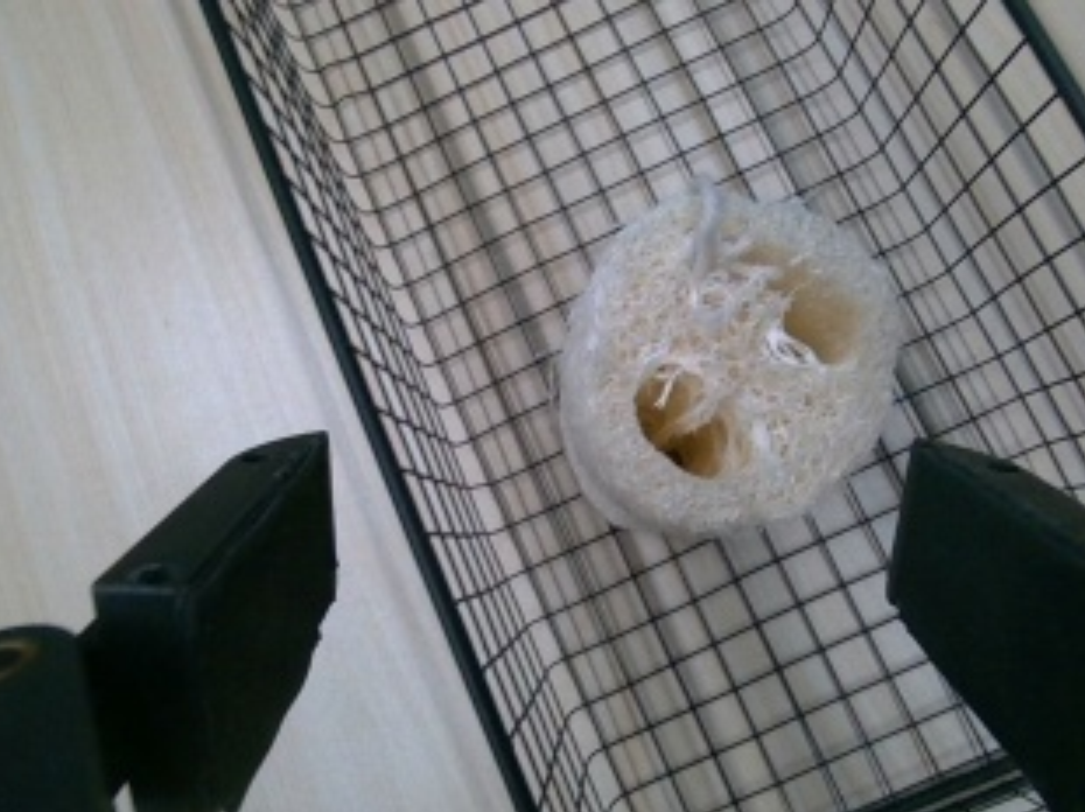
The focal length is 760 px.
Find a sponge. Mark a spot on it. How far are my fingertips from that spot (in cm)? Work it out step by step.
Where the fingertips would meet: pixel (597, 464), depth ≈ 11.2 cm
Sponge: pixel (733, 362), depth ≈ 13.7 cm
Ahead = object depth - fingertip depth = 13.7 - 11.2 = 2.5 cm
Right of the fingertips ≈ 2.6 cm
Down from the fingertips ≈ -1.7 cm
Straight-line distance = sqrt(ahead^2 + right^2 + down^2) = sqrt(2.5^2 + 2.6^2 + (-1.7)^2) = 4.0 cm
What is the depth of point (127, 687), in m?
0.06
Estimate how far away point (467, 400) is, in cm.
22.5
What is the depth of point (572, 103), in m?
0.23
